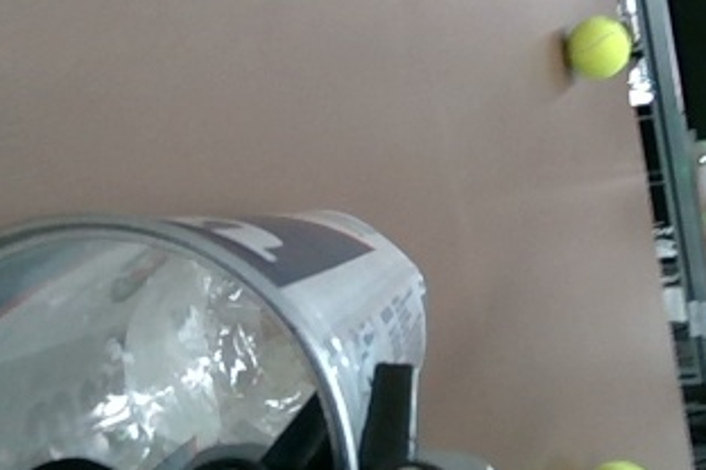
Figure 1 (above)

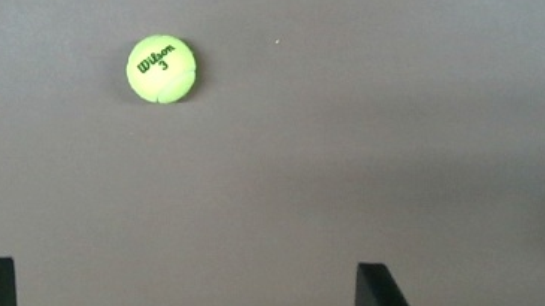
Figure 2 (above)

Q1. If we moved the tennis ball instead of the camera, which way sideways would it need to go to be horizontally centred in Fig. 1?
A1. left

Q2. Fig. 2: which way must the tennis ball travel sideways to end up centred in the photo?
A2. right

